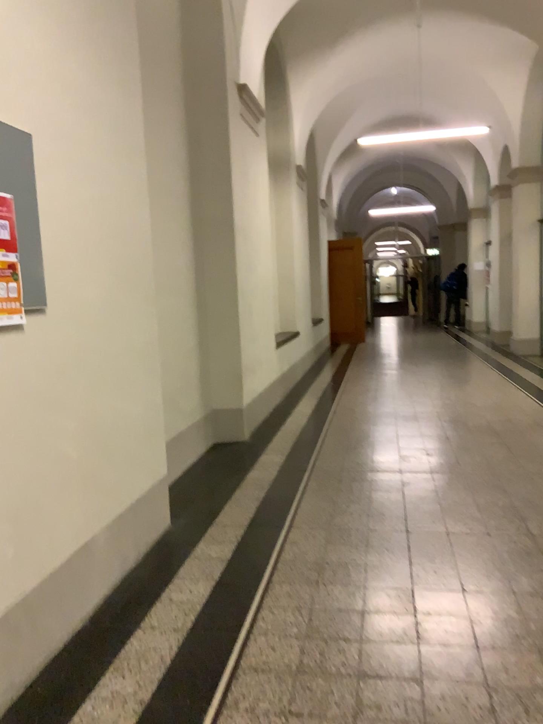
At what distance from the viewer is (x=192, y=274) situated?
4836mm

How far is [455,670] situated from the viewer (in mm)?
1963

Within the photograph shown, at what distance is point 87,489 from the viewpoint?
2.36m

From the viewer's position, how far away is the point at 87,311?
2398 millimetres

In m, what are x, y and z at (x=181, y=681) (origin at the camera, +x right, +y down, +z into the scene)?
(-0.29, 1.07, 1.95)

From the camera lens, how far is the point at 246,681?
1944 millimetres

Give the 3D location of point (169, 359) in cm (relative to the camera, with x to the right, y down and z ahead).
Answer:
(-63, 3, 373)

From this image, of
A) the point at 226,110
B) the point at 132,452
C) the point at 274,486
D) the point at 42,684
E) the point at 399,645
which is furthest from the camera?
the point at 226,110

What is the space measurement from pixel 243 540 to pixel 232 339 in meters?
2.19

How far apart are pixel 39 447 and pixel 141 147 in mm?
1656

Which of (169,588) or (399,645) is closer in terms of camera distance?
(399,645)

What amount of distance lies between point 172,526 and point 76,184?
188 cm

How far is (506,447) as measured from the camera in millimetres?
4547

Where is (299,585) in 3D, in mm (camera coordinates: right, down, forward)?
(126, 988, 2564)

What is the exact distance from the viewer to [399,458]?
170 inches

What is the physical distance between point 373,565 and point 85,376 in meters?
1.52

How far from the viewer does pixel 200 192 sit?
15.9ft

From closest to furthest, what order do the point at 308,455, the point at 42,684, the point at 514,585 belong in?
1. the point at 42,684
2. the point at 514,585
3. the point at 308,455

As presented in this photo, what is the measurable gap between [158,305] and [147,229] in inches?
25.9

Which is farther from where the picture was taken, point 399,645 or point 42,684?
point 399,645

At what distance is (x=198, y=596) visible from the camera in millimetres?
2504

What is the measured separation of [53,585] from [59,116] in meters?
1.69

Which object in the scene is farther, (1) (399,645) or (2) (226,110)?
(2) (226,110)
